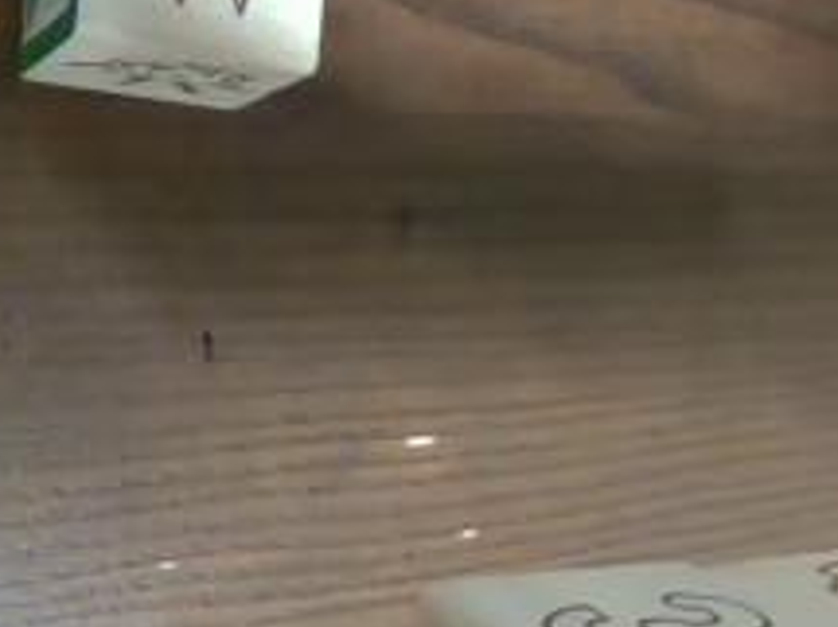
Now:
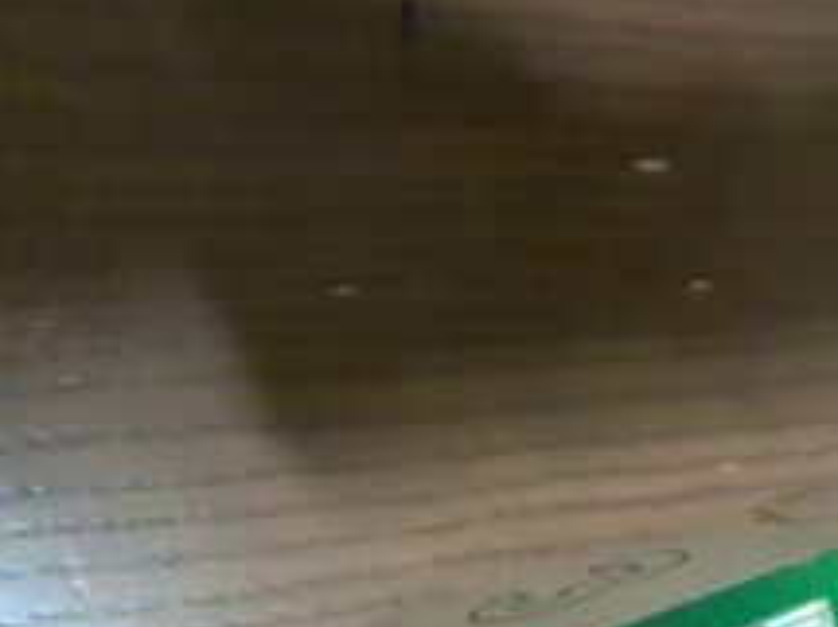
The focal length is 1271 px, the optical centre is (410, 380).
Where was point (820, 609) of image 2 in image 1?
moved
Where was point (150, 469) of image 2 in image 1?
out of view
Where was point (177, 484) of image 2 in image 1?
out of view
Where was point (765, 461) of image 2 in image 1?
out of view
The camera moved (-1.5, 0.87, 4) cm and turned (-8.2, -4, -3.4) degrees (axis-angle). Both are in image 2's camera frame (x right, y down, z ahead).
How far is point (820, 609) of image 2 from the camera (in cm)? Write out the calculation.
In image 1: it moved, so can't triangulate
Depth ≈ 9.0 cm
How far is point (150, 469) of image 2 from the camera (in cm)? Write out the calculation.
In image 1: out of view, so can't triangulate
Depth ≈ 14.1 cm
